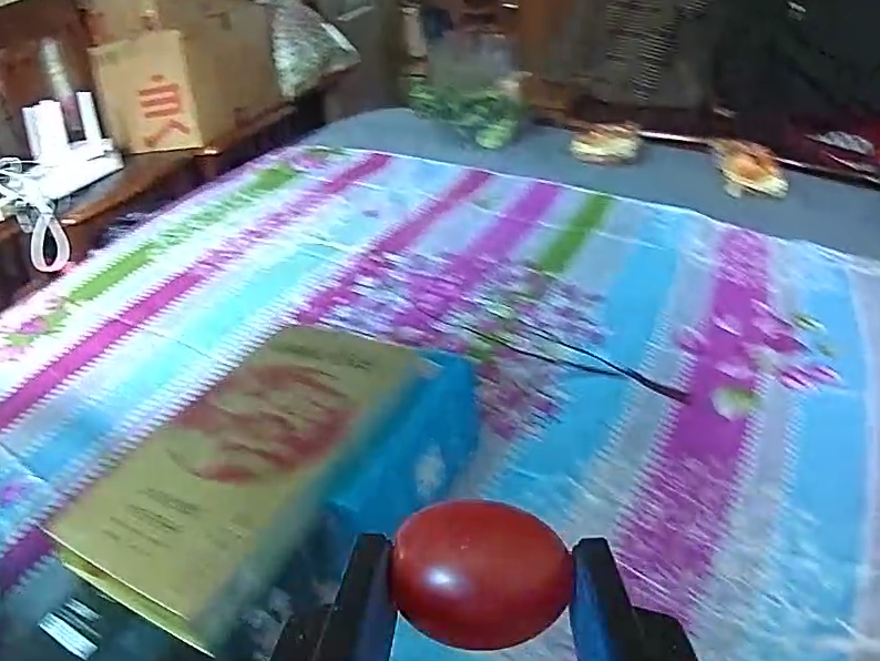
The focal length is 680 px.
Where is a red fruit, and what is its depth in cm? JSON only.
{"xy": [480, 573], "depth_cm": 10.8}
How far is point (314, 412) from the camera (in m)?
0.408
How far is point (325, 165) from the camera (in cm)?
108.3
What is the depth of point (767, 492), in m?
0.509
